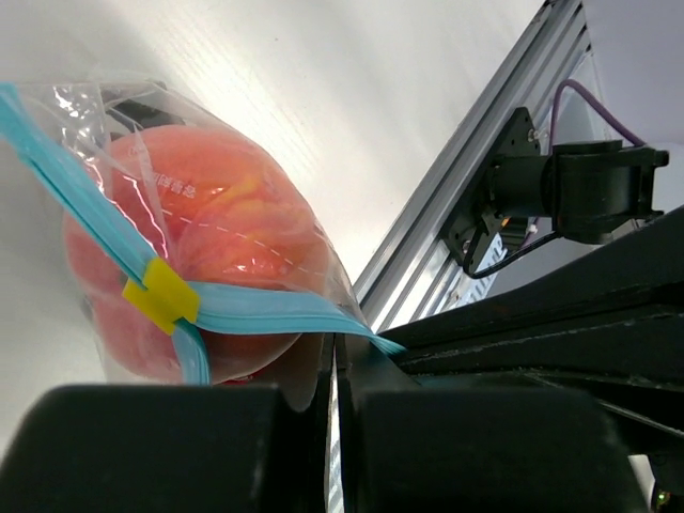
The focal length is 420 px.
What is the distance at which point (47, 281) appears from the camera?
0.674ft

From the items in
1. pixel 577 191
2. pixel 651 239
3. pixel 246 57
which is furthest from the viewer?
pixel 577 191

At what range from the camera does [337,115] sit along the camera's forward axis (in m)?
0.311

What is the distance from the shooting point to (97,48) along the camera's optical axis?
0.208 m

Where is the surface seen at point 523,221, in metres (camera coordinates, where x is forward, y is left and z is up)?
(0.488, -0.211, 0.045)

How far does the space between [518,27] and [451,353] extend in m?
0.493

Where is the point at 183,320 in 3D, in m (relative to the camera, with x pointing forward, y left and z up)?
(0.104, 0.040, -0.015)

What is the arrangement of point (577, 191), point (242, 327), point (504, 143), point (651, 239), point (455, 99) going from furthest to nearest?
1. point (504, 143)
2. point (455, 99)
3. point (577, 191)
4. point (242, 327)
5. point (651, 239)

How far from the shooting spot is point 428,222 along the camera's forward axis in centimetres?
40.7

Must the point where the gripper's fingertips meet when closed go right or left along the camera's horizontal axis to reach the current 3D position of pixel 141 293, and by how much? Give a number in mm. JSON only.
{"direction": "left", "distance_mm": 47}

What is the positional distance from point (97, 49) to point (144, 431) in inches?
9.42

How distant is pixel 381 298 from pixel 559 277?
0.945ft

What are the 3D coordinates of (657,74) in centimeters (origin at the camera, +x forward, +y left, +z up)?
(55.9, -42.6, 25.3)

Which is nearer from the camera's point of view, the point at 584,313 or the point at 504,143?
the point at 584,313

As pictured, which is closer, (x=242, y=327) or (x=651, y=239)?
(x=651, y=239)

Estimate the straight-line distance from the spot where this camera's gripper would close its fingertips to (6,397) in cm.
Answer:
17.6

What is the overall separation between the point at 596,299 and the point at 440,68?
0.354 metres

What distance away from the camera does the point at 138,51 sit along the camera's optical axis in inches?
8.64

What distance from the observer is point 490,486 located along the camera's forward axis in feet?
0.094

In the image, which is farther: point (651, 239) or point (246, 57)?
point (246, 57)

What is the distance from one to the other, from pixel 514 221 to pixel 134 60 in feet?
1.365

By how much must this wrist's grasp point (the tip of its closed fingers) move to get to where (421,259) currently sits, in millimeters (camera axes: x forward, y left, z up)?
(251, -77, 20)

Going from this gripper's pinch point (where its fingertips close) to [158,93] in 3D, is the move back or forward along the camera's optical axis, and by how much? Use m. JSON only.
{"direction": "forward", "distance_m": 0.076}

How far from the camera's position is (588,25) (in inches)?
22.05

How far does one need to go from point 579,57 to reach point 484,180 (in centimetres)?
28.7

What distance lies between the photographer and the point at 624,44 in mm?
553

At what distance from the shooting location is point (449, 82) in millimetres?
394
